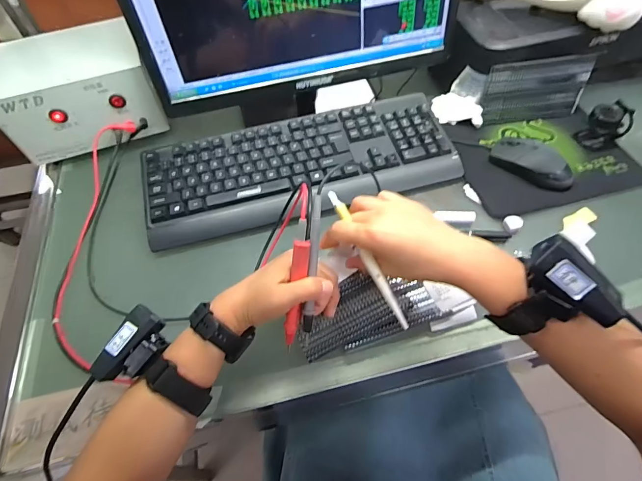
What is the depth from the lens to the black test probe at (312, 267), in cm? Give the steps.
Opposite edges: (319, 185), (308, 332)
Real span across the line of sight ≈ 13.9 cm
Span in pixels = √((319 − 308)² + (332 − 185)²) = 147 px
Focal length ≈ 370 px
Depth = focal length × real span ÷ span in pixels = 370 × 13.9 ÷ 147 = 35.0 cm
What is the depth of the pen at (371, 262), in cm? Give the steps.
Opposite edges: (330, 190), (407, 329)
Real span across the line of sight ≈ 15.3 cm
Span in pixels = √((407 − 330)² + (329 − 190)²) = 159 px
Depth = focal length × real span ÷ span in pixels = 370 × 15.3 ÷ 159 = 35.6 cm
